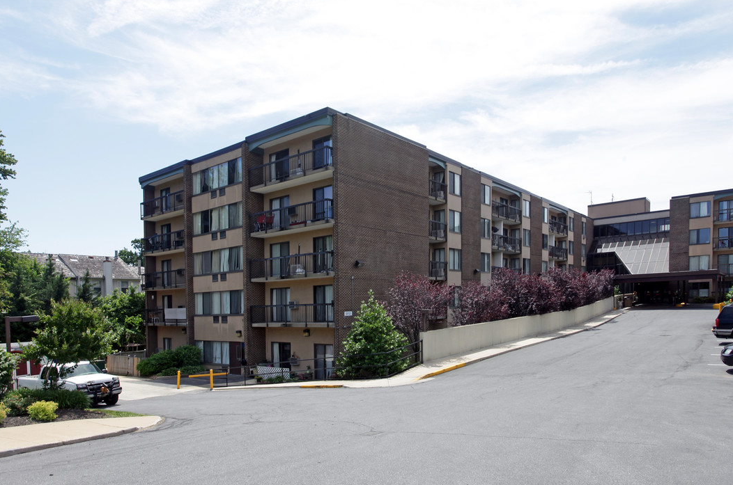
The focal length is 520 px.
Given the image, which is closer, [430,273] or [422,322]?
[422,322]

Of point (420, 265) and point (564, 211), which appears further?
point (564, 211)

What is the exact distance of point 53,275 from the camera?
52.7 metres

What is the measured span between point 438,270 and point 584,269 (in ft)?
115

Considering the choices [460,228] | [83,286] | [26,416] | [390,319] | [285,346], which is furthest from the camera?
[83,286]

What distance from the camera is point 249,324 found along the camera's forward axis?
30518 mm

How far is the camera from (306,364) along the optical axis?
28.4 metres

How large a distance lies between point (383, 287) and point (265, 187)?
8.93 m

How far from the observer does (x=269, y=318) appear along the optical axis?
30.2m

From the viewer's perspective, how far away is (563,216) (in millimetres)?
58662

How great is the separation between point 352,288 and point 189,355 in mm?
13767

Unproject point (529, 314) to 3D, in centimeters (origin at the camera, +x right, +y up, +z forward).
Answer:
(1109, -492, 3526)

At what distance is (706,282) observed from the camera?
5547 cm

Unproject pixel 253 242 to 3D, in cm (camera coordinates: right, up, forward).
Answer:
(-681, 0, 3116)

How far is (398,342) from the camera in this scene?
78.2 ft

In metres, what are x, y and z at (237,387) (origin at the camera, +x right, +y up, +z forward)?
(-6.49, -7.31, 26.20)

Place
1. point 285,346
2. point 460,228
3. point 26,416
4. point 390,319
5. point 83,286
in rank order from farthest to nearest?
point 83,286
point 460,228
point 285,346
point 390,319
point 26,416

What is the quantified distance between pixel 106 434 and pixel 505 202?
1566 inches

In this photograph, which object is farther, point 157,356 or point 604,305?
point 604,305

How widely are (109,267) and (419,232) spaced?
52.8 meters

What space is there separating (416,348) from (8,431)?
17105mm

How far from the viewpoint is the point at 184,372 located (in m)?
32.5

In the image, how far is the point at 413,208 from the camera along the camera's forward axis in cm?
3158
